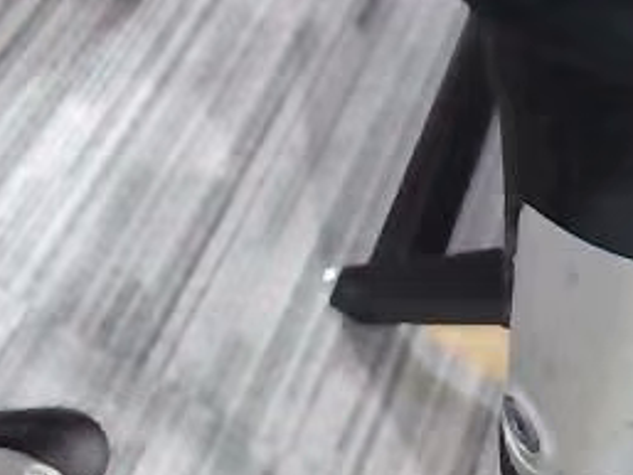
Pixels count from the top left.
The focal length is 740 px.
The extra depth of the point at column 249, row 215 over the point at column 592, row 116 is 54.0 cm.
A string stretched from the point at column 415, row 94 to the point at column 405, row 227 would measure 13.8 cm.
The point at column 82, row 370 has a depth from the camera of 54.3 cm.
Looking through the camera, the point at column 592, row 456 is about 9.8 cm away.
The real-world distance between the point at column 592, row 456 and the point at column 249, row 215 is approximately 52.0 cm.
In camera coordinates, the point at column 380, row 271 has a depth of 59.4 cm.
